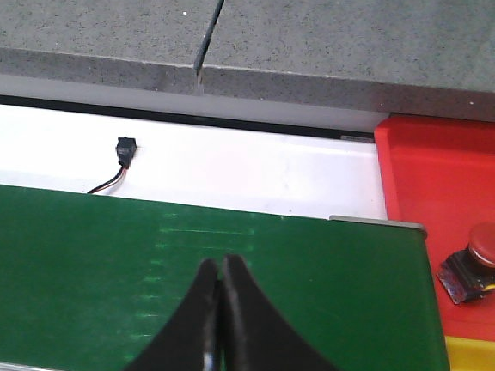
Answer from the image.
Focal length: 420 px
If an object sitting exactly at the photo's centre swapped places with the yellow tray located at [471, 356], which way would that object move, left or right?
Right
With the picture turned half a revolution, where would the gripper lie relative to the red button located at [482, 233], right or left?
Right
